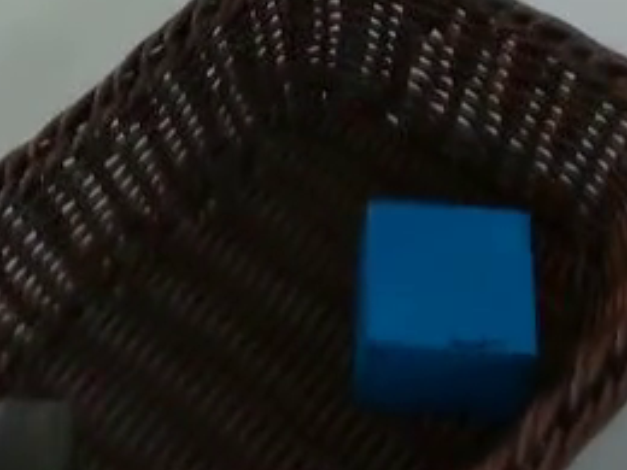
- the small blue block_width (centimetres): 5
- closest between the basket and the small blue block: small blue block
